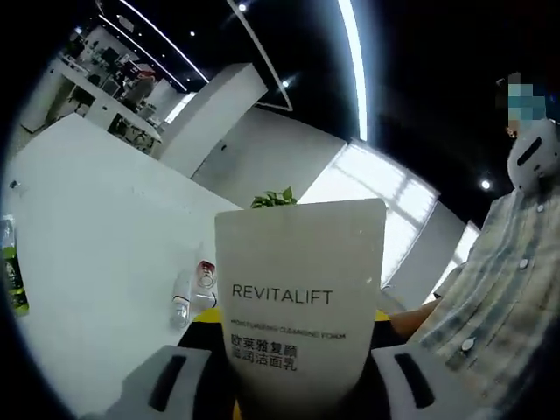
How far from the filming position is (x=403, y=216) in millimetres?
2351

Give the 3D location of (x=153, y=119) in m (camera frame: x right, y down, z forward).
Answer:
(-3.314, -2.496, 3.100)

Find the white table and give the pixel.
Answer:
(96, 236)

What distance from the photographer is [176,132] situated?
82.66 inches

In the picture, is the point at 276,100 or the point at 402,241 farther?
the point at 276,100

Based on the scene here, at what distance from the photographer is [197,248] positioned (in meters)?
0.471

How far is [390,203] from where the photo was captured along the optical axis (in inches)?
96.29

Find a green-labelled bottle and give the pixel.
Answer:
[10,273]

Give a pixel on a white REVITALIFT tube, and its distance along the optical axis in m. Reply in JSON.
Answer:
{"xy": [299, 297], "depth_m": 0.058}

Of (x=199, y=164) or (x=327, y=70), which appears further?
(x=199, y=164)

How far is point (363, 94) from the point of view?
157.6cm

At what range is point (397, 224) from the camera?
92.72 inches

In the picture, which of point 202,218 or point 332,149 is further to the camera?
point 332,149

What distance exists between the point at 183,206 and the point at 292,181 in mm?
2373

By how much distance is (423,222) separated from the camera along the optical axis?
2.245 meters

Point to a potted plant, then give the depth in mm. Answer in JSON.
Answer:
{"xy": [280, 199], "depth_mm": 1279}

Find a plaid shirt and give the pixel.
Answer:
(499, 289)

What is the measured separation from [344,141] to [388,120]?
3.024 ft

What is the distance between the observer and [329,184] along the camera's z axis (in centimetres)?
275.9

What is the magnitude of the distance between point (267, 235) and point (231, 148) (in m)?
3.834

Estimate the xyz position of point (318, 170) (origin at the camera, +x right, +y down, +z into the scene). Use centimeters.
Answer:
(48.1, -81.1, 283.7)

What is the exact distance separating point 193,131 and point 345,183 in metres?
2.430
